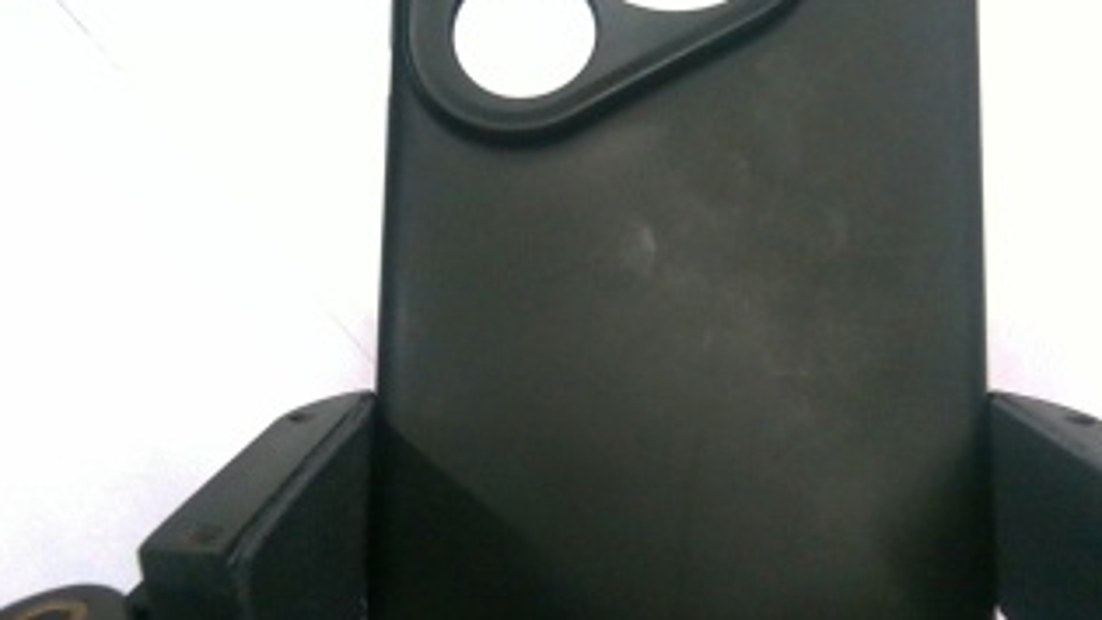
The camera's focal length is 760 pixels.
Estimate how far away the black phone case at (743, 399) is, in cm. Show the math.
True span ≈ 6.8 cm
Edge pixels: (379, 399), (981, 399)
Span in the image = 981 - 379 = 602 px
Depth = focal length * true span / span in the image = 760 * 6.8 / 602 = 8.6 cm
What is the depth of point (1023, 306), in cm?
16.6
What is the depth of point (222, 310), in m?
0.179
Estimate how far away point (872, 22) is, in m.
0.090
